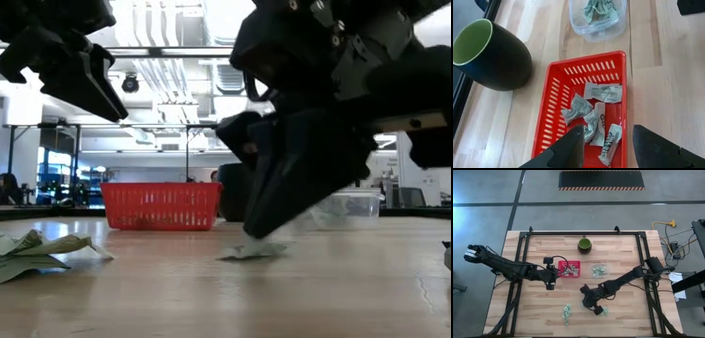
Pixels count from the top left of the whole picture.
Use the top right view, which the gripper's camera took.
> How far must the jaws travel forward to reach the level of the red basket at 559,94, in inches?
~6.2 in
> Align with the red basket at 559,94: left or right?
Left
